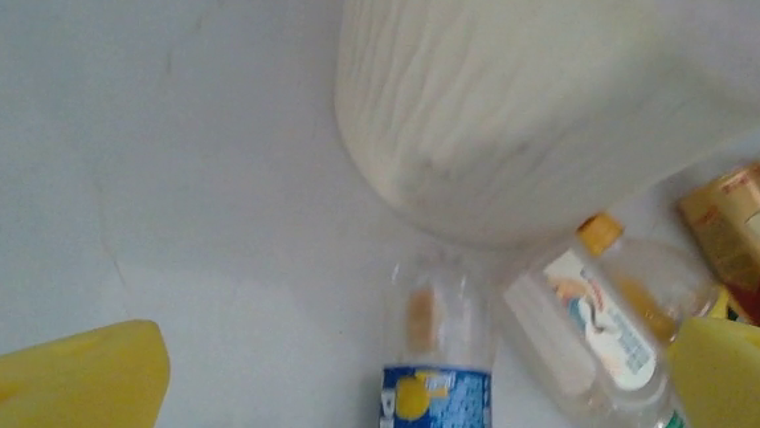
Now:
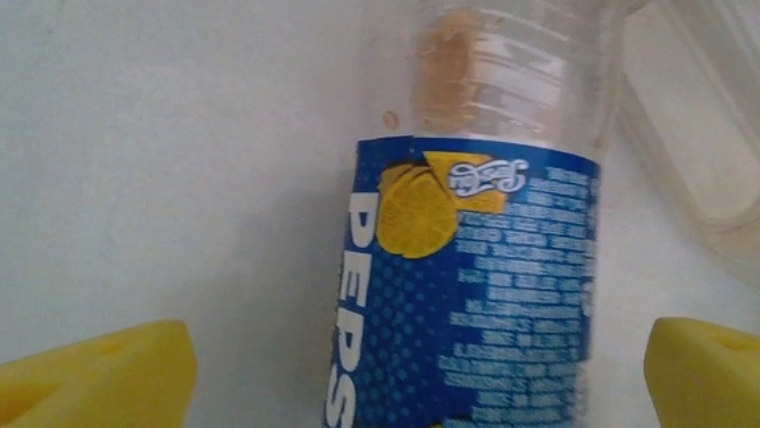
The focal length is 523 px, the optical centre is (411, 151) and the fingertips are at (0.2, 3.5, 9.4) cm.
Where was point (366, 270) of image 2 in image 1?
[391, 427]
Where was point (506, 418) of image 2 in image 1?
out of view
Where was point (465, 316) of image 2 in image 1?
out of view
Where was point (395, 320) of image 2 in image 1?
out of view
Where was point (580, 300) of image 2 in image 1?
out of view
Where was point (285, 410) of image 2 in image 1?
out of view
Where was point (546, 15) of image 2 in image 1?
[463, 303]
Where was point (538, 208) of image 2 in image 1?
[460, 395]
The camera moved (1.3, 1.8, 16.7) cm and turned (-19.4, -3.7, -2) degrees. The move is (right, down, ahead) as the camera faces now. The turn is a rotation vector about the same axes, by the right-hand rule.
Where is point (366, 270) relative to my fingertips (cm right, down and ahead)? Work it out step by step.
Same point in image 1: (391, 427)
Lens distortion: small
Without the rotation = (391, 427) rotated by (19.4, 3.7, 2) degrees = (420, 228)
Parallax in x = 420 - 366 = 54 px
Pixels from centre = 420 - 411 = 9 px
Depth = (focal length * move right - pixels from centre * move ahead) / parallax = (523 * 1.3 - 9 * 16.7) / 54 = (679.9 - 150.3) / 54 = 529.6 / 54 = 9.8 cm
Right of the camera = (x - centre x) * depth / focal length = (366 - 411) * 9.8 / 523 = -0.8 cm
Down from the camera = (y - centre y) * depth / focal length = (270 - 151) * 9.8 / 523 = 2.2 cm
Offset = (right, down, depth) - fingertips = (-0.8, 2.2, 9.8) - (0.2, 3.5, 9.4) = (-1.0, -1.3, 0.4) cm
Between the fingers? maybe
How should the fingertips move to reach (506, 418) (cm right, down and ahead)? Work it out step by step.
Same point in image 1: out of view, so can't triangulate
Estimated depth ≈ 8.9 cm
Right of the camera = (x - centre x) * depth / focal length = (506 - 411) * 8.9 / 523 = 1.6 cm
Down from the camera = (y - centre y) * depth / focal length = (418 - 151) * 8.9 / 523 = 4.5 cm
Offset = (right, down, depth) - fingertips = (1.6, 4.5, 8.9) - (0.2, 3.5, 9.4) = (1.4, 1.0, -0.5) cm
Between the fingers? yes
